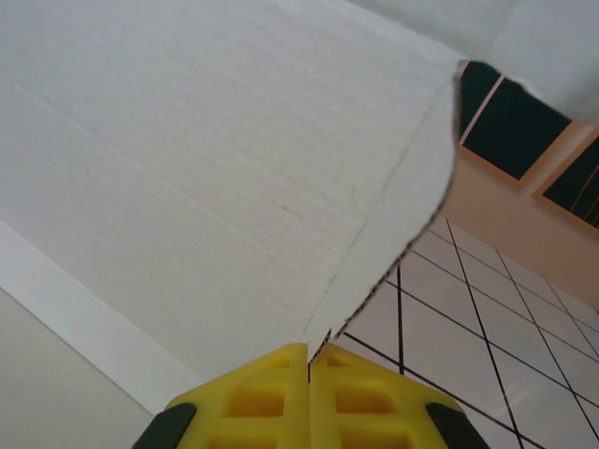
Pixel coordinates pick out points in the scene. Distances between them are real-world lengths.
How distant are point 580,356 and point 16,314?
0.55m

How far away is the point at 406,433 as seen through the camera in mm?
57

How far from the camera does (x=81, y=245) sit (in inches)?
6.05

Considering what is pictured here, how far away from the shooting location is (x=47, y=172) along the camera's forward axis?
0.14 meters

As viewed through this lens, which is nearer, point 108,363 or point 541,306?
point 108,363

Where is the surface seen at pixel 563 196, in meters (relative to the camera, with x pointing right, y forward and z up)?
(0.408, 0.565, 0.049)

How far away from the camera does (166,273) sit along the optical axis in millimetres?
131

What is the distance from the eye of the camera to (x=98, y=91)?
115 mm

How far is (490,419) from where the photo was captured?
26.7cm

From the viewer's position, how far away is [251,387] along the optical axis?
0.07 m

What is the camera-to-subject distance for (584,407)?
34.4cm

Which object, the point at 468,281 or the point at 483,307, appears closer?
the point at 483,307

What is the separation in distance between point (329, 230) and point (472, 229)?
0.60 meters

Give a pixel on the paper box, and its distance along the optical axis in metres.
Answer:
(206, 168), 0.104 metres

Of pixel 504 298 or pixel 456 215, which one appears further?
pixel 456 215

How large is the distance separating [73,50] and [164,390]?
131mm

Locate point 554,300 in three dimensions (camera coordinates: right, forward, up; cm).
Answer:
(38.9, 55.7, -11.0)

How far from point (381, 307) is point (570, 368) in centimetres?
25.5
